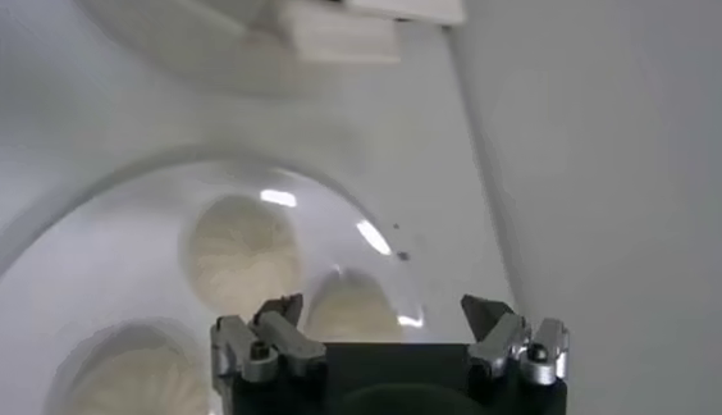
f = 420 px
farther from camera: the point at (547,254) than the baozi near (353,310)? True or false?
True
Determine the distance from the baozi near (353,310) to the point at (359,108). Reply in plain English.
They're about 184mm apart.
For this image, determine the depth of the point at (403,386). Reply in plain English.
Roughly 138mm from the viewpoint.
